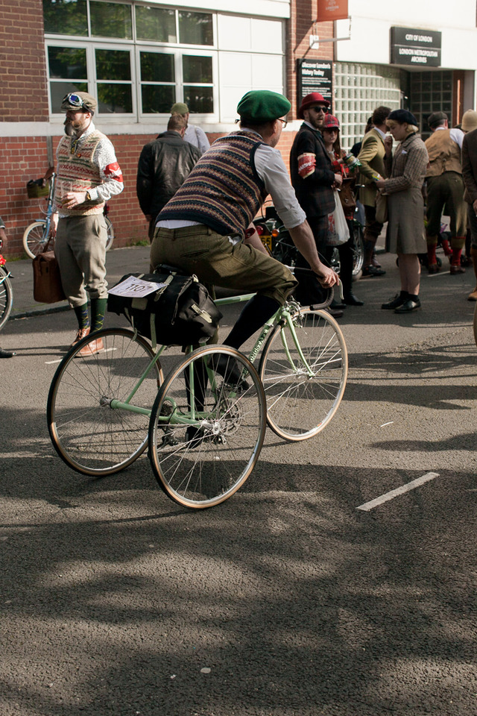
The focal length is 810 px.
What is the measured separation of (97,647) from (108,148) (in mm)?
4612

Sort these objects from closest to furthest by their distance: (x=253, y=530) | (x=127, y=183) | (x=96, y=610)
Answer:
(x=96, y=610)
(x=253, y=530)
(x=127, y=183)

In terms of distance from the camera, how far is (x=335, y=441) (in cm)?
499

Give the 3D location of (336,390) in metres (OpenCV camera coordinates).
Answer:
(0.63, 0.21, 5.25)

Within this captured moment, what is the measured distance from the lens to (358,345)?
739 centimetres

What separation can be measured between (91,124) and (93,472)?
11.3 ft

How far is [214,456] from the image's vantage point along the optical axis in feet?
14.2

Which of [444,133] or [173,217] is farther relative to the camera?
[444,133]

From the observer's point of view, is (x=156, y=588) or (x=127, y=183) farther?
(x=127, y=183)

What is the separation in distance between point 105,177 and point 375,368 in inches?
105

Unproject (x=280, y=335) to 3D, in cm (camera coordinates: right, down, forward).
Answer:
(24, -13, 473)

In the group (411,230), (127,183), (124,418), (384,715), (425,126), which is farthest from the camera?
(425,126)

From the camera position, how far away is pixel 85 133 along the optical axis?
6590 mm

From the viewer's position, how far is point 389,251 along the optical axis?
336 inches

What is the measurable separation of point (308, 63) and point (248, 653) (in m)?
17.0

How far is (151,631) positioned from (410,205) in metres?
6.40

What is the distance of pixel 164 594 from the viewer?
324 cm

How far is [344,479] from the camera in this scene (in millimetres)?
4383

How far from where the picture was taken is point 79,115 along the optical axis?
6.46 metres

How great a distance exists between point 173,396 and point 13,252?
9752 mm

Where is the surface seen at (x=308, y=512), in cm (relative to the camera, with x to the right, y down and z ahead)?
(34, 75, 397)

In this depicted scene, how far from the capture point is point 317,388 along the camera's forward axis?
507 cm
